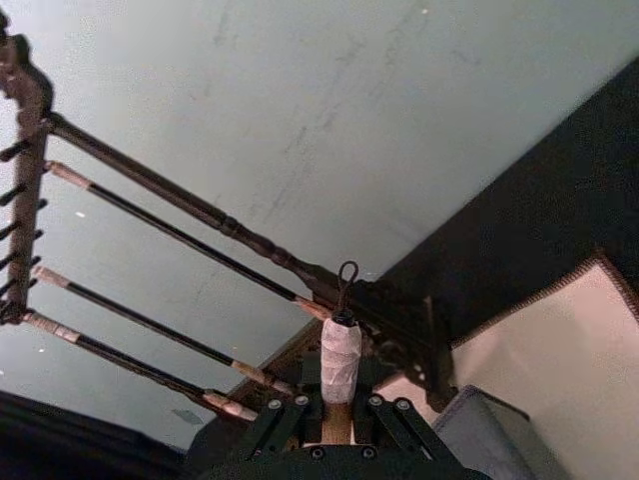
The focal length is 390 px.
Depth estimate for the brush near x=339, y=360, please. A rough figure will do. Answer: 132 millimeters
distance camera pixel x=378, y=219
A rough figure will do. Answer: 446 millimeters
How far is pixel x=600, y=430 from where the picture was taken? A rough figure will do. Answer: 197 millimeters
What depth does the camera see pixel x=509, y=91 at? A rough figure will do. Answer: 337 millimeters
Which of pixel x=373, y=100 and pixel x=541, y=451 is at the front, depth-wise? Answer: Pixel x=541, y=451
Tell me which of pixel x=61, y=123 and pixel x=213, y=317 sits nearer to the lens. Answer: Pixel x=61, y=123
